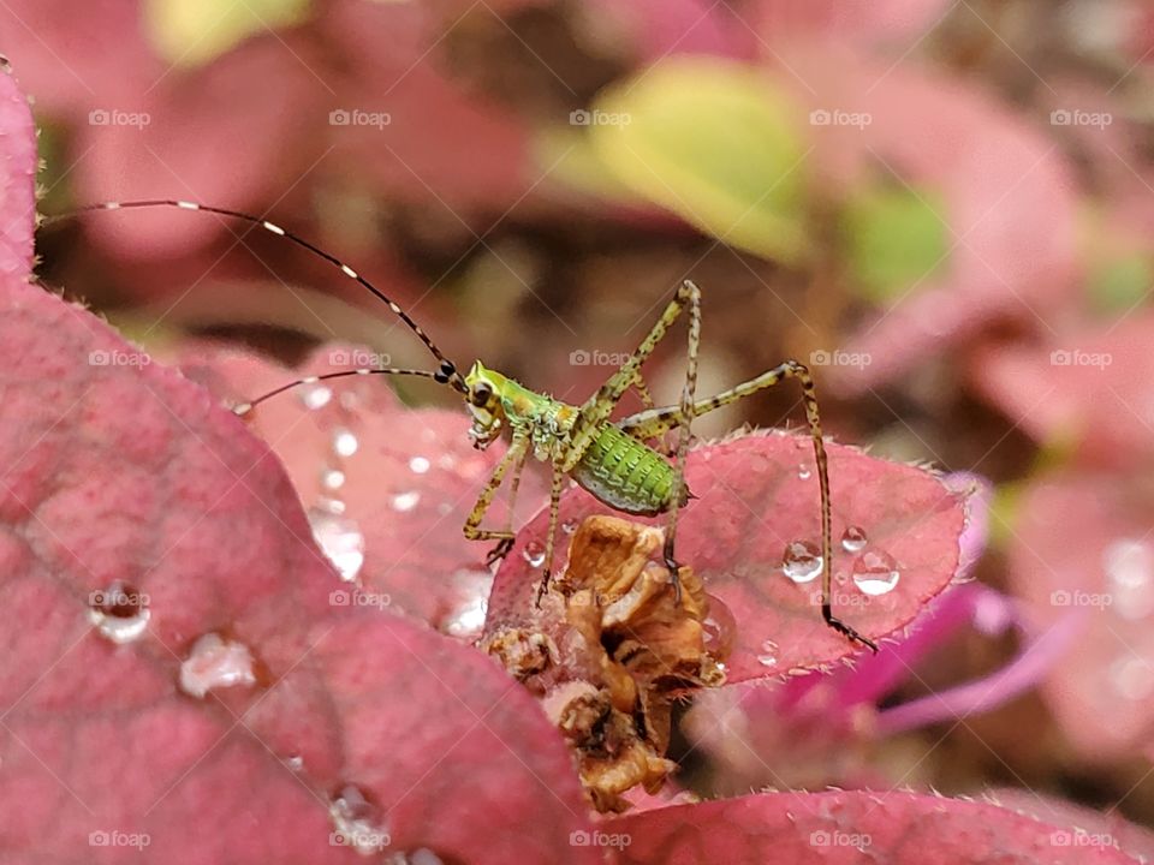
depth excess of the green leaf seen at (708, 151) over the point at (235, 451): 45 mm
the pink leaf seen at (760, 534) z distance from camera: 51 mm
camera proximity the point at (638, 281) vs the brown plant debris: the brown plant debris
